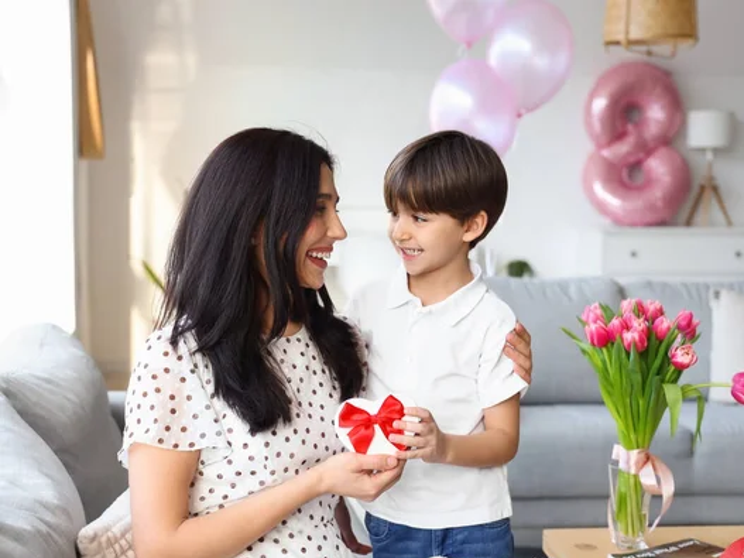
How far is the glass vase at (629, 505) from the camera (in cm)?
231.2
